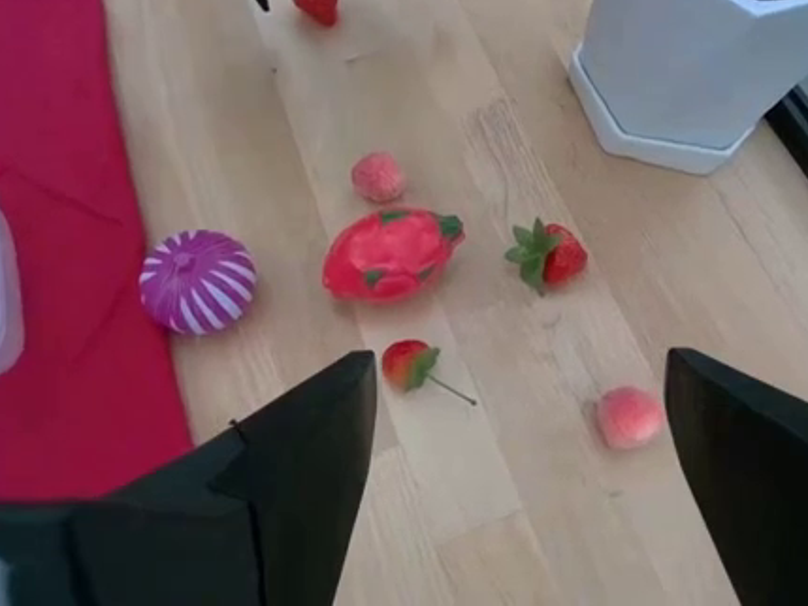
- If the goal is to get the pink ball @ (628, 409) nearer the photo's vertical midline, should I tap its left or right side?
- Right
- With pixel columns counted from the left edge, is the centre column minus the purple-white striped ball @ (200, 273)'s column positive or negative?
- Positive
- If you pan a magnifier downward starting at the photo's top edge, which of the red fruit @ (547, 251) or the pink ball @ (628, 409) does it pass over first?
- The red fruit
- If a tool must reach the pink ball @ (628, 409) from the side not facing the purple-white striped ball @ (200, 273), is that left or right, from the camera's view?
- Right
